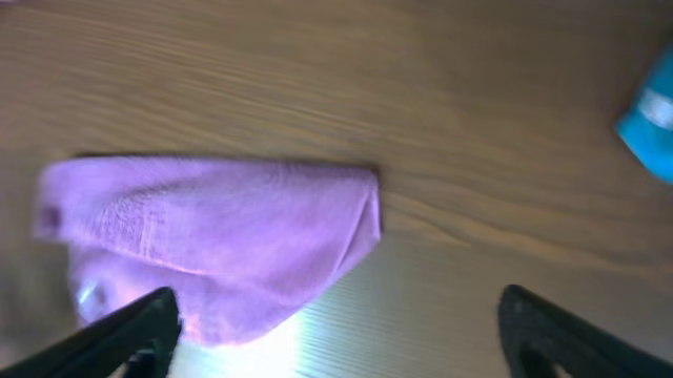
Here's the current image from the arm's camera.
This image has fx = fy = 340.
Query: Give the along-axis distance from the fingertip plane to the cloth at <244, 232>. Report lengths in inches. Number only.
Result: 8.0
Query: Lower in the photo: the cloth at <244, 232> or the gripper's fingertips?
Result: the gripper's fingertips
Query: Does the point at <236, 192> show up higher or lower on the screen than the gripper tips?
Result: higher
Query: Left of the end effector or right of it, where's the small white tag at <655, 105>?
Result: right
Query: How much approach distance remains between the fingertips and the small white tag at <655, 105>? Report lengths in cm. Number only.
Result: 19.1
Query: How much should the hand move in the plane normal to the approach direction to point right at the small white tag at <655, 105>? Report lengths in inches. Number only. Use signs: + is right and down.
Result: [9.6, -0.8]
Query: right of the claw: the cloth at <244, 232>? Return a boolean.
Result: false
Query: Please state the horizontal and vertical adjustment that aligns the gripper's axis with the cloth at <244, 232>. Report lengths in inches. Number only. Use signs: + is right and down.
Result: [-3.4, 4.0]
